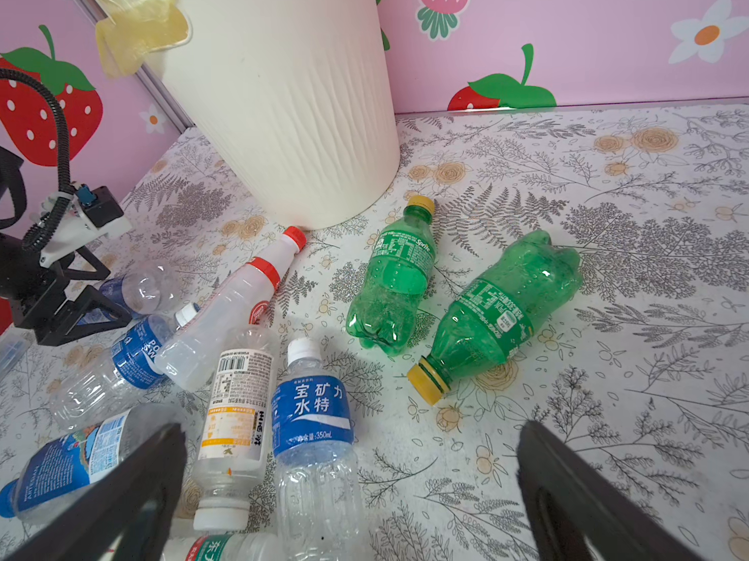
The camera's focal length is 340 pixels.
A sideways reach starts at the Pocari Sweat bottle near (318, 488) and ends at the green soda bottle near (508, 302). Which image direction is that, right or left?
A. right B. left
A
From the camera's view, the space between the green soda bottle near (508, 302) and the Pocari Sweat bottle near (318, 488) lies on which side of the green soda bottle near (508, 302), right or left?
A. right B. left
B
